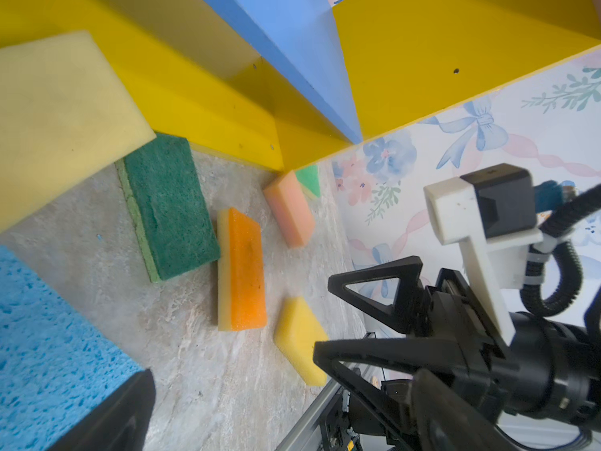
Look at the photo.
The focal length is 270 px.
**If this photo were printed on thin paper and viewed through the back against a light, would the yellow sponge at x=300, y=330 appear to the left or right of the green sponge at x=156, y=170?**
left

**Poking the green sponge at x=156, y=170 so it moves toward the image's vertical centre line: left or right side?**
left

